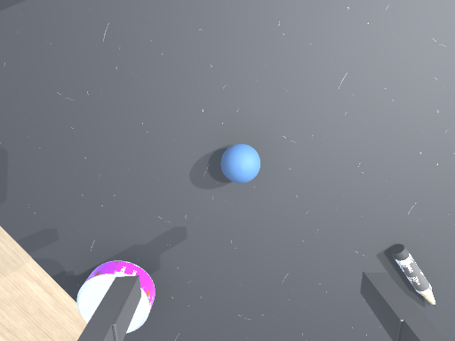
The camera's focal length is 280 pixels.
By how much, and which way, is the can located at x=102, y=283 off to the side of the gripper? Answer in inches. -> Left by 5.9 in.
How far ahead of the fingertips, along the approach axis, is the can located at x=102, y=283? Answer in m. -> 0.160 m.
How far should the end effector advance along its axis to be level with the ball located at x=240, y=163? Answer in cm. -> 15.1 cm.
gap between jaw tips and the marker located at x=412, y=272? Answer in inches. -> 11.6 in.
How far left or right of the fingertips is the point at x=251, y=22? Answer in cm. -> Right by 1.3 cm.
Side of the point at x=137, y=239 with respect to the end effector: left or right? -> Left.
